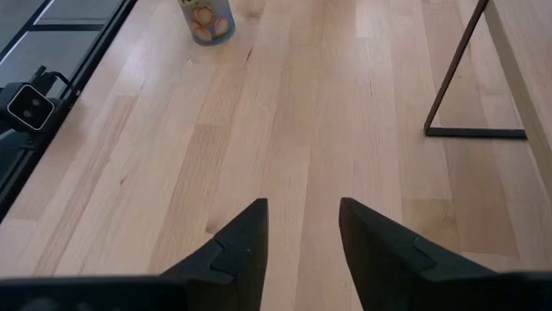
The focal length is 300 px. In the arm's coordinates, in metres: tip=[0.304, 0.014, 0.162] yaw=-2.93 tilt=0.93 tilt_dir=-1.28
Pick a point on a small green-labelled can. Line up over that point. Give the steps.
Small green-labelled can: at (217, 32)
Going straight down, the gripper lands at: (314, 294)
Error right in the picture ≈ -0.117 m
Error up in the picture ≈ 0.341 m
Picture right, in the arm's axes = (cos(yaw), sin(yaw)) = (cos(-2.93), sin(-2.93)) = (-0.978, -0.210)
Picture up, in the arm's axes = (-sin(yaw), cos(yaw)) = (0.210, -0.978)
Move = error right * picture right + error up * picture up = -0.117 * (-0.978, -0.210) + 0.341 * (0.210, -0.978) = (0.186, -0.309) m
New position = tip + move = (0.304, 0.014) + (0.186, -0.309) = (0.490, -0.295) m
Distance to move = sqrt(0.186^2 + (-0.309)^2) = 0.361 m
Lined up already (within 0.02 m)? 0.361 >= 0.02, so no
